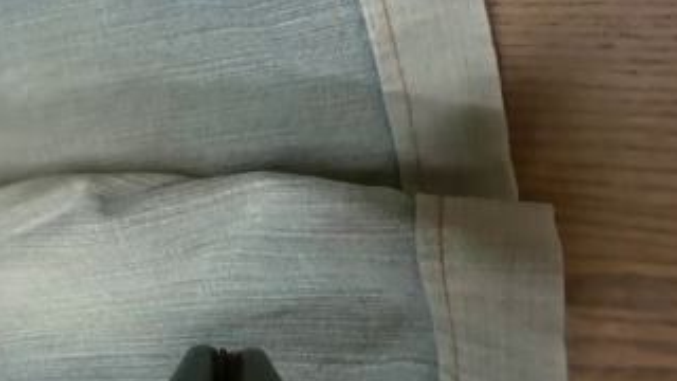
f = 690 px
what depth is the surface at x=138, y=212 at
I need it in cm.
23.0
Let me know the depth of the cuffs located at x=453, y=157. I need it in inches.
8.6
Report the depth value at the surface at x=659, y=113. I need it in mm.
205
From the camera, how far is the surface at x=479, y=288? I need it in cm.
21.1
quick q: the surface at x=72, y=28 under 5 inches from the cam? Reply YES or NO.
NO
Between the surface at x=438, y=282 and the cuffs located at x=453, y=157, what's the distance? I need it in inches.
1.5
